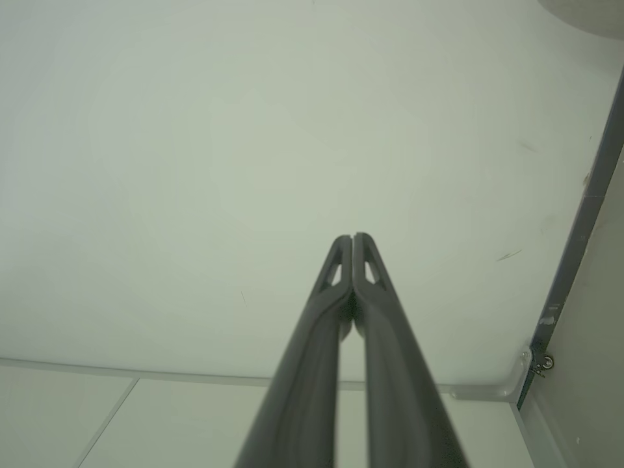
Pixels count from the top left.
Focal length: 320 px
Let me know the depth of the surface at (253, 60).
63.4 centimetres
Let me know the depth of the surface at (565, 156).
63.8 centimetres
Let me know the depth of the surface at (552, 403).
81.2 centimetres
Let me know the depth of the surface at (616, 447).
57.6 centimetres
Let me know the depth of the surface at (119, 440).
87.4 centimetres
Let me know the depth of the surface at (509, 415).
87.1 centimetres
